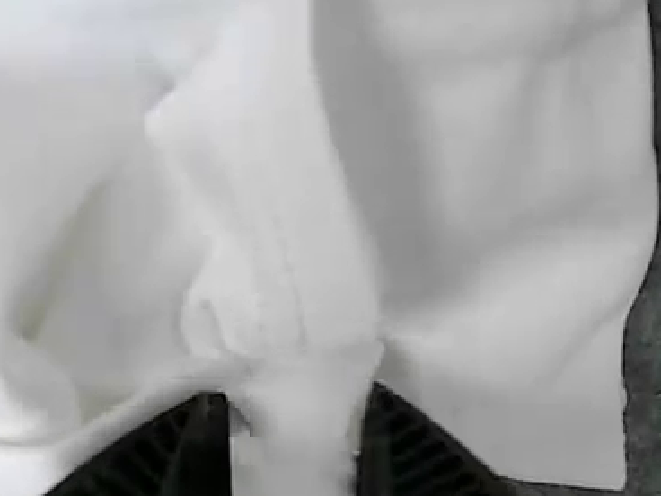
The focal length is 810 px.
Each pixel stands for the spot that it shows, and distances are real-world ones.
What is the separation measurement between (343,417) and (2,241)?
0.061 metres

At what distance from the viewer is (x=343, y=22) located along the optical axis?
0.380 feet

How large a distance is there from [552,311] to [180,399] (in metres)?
0.062

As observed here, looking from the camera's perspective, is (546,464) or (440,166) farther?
(546,464)

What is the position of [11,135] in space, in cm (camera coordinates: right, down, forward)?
(-4.7, -1.7, 11.9)

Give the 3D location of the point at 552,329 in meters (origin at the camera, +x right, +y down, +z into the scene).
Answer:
(0.036, 0.013, 0.136)

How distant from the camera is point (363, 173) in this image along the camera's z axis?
0.404 feet

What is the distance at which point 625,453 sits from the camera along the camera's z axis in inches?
6.30

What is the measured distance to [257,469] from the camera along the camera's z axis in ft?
0.453

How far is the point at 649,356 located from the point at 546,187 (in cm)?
4.3

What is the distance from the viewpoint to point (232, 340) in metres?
0.132

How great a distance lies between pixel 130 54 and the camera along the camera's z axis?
0.117 metres

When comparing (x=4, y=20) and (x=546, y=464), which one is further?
(x=546, y=464)

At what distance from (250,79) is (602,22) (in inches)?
2.01

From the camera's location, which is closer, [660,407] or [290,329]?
[290,329]

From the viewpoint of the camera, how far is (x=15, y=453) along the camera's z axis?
0.131 metres

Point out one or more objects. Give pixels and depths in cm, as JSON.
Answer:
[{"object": "white shirt", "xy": [478, 133], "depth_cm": 12.6}]

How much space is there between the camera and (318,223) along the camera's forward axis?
0.406 ft
